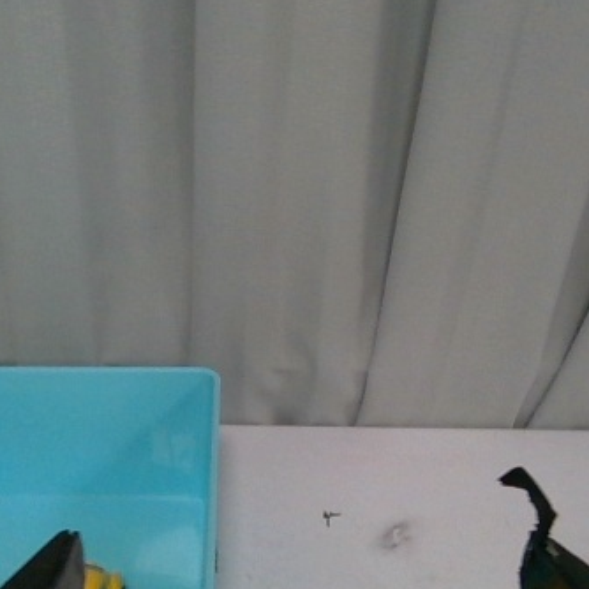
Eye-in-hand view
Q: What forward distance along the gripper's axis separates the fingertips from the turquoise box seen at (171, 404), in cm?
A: 31.5 cm more.
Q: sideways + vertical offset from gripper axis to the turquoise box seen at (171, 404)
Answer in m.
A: Go 0.042 m left and 0.170 m down.
